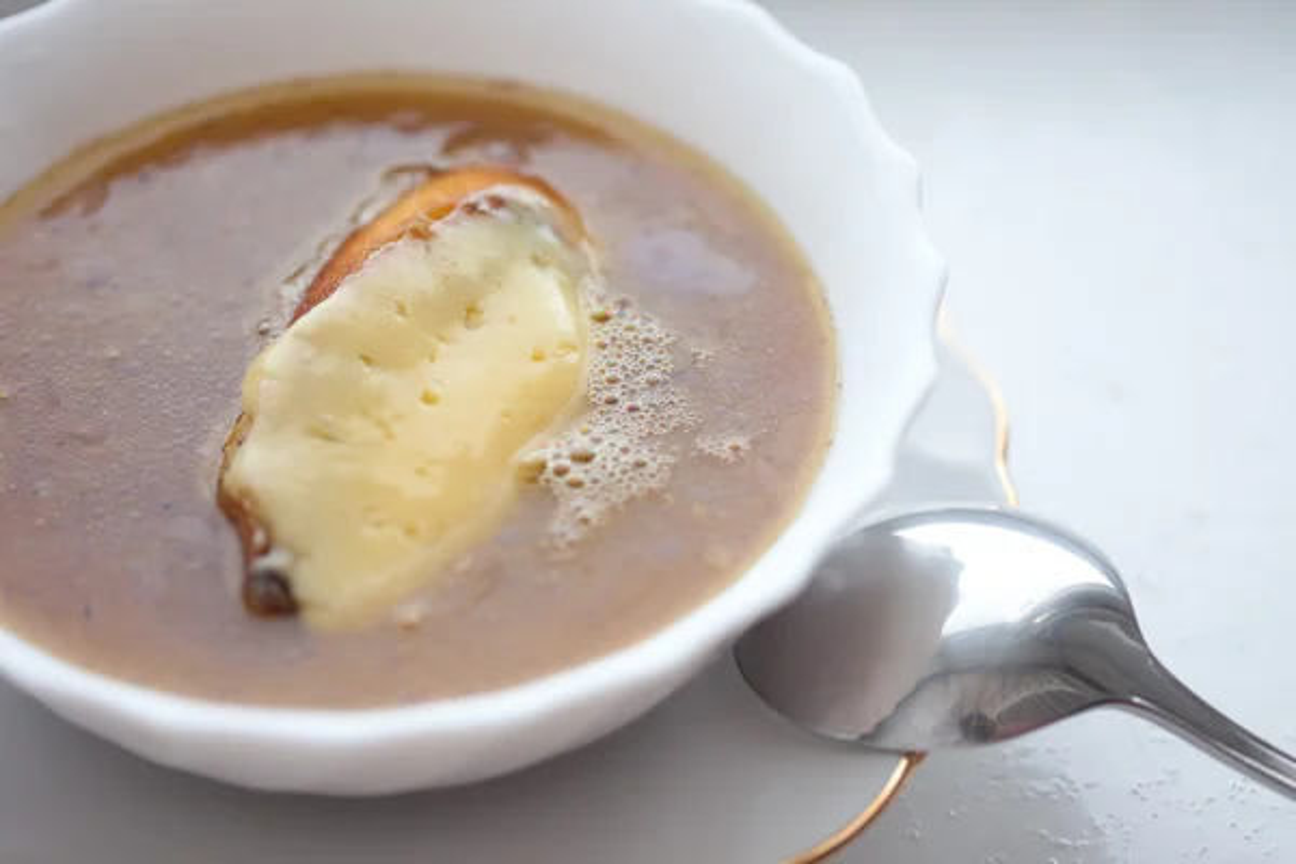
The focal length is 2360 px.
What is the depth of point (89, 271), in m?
0.32
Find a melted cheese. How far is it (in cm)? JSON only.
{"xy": [411, 409], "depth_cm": 29.6}
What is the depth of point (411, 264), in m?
0.31
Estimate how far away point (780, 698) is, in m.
0.29
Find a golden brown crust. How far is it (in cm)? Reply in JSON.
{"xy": [320, 288], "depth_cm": 31.3}
